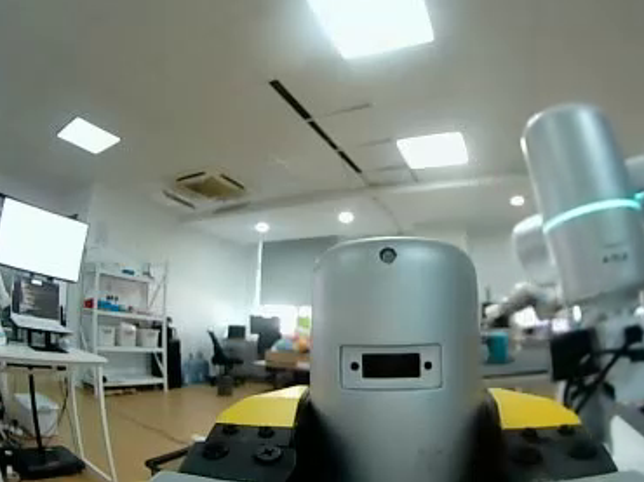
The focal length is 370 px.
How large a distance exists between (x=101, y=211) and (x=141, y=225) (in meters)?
0.678

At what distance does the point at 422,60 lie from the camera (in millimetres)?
2200

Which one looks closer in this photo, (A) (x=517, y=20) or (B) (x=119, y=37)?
(A) (x=517, y=20)

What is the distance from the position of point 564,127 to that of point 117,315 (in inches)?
185.31

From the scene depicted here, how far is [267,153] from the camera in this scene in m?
3.651

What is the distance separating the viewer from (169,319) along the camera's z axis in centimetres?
502.1

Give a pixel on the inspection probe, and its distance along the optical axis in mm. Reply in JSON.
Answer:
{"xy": [397, 397], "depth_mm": 80}

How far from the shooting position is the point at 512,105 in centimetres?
253.1

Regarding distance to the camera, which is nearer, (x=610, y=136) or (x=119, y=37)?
(x=610, y=136)

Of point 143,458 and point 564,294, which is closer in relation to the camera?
point 564,294

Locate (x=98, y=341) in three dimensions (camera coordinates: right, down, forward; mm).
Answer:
(-2728, 1162, 3697)

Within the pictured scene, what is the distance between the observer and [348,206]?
4.799m

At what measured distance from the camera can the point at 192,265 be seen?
5502mm

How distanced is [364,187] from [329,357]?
4.325 metres

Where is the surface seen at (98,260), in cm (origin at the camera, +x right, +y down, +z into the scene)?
(-297.2, 25.4, 419.7)

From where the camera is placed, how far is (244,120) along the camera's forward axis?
304.9 centimetres

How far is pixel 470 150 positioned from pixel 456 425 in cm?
368.1

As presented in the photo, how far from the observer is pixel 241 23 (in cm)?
196.2
